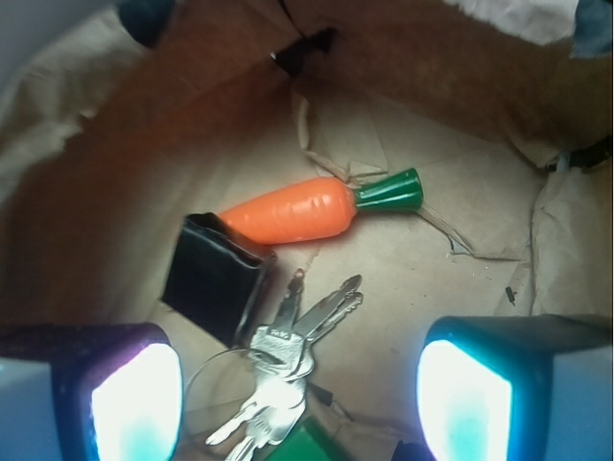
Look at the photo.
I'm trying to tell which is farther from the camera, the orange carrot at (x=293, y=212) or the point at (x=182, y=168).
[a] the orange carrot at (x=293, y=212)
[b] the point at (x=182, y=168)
[b]
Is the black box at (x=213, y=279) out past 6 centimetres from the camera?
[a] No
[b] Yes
[b]
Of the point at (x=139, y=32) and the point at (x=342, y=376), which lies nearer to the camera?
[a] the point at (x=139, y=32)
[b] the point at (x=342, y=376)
[a]
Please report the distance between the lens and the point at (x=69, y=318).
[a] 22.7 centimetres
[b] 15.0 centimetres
[b]
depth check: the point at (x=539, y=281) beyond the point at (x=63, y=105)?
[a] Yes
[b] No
[a]
